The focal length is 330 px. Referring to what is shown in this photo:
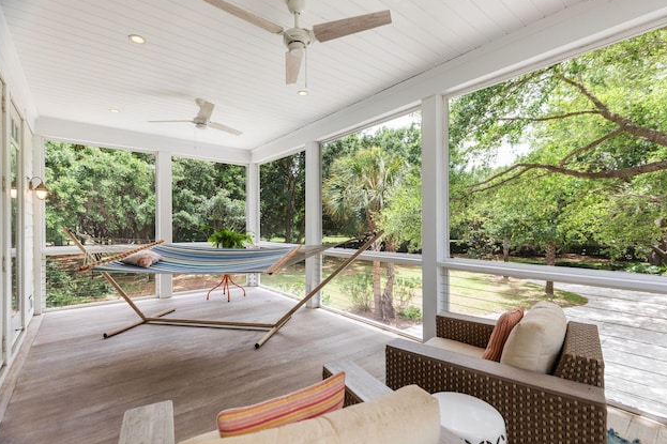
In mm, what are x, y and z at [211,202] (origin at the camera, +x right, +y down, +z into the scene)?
(-2155, -342, 5765)

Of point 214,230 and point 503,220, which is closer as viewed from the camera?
point 503,220

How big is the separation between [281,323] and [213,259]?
3.24ft

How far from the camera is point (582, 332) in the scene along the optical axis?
159 cm

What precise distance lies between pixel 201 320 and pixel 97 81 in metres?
2.72

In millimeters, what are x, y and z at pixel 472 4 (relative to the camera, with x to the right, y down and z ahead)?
(900, -1409, 2130)

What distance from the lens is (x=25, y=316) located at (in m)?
3.45

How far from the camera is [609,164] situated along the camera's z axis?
2.15m

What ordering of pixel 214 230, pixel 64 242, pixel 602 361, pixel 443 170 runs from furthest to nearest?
1. pixel 214 230
2. pixel 64 242
3. pixel 443 170
4. pixel 602 361

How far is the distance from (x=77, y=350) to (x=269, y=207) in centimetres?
350

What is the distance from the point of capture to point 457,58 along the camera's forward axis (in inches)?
109

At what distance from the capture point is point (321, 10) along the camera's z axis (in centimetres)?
213

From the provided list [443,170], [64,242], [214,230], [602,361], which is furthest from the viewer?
[214,230]

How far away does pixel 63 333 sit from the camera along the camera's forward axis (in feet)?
11.3

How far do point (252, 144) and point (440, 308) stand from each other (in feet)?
13.9

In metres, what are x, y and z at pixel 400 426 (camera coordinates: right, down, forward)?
(0.15, 0.46, 0.75)

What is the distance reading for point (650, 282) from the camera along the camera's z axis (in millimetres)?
1969

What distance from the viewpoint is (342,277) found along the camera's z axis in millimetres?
4363

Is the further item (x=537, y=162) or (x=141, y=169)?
(x=141, y=169)

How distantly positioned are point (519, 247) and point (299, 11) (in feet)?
7.67

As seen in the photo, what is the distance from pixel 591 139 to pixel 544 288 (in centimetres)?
109

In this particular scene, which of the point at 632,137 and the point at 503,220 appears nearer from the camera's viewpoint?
the point at 632,137

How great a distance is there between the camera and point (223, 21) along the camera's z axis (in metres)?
2.26
